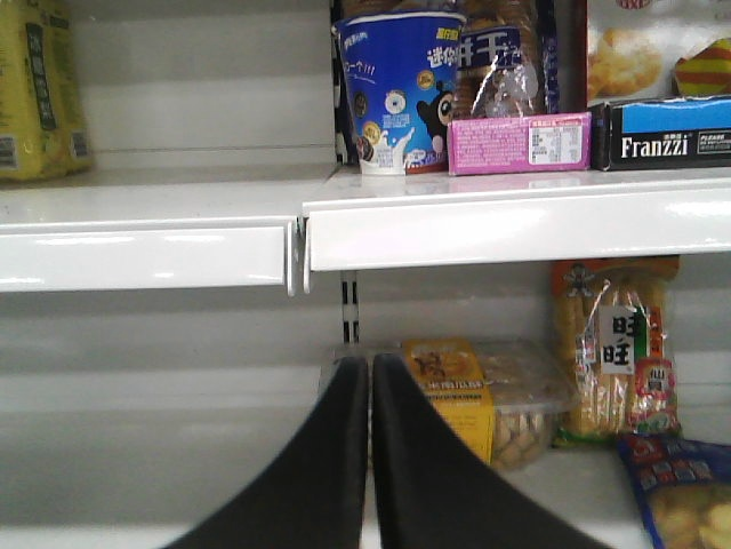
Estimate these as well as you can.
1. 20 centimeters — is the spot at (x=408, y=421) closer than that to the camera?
Yes.
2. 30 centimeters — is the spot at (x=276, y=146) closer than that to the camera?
No.
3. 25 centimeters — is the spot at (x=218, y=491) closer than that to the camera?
No.
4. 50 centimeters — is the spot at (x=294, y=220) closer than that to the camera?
Yes.
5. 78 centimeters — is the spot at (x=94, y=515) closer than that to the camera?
Yes.
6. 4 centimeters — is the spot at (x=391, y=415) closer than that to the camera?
No.
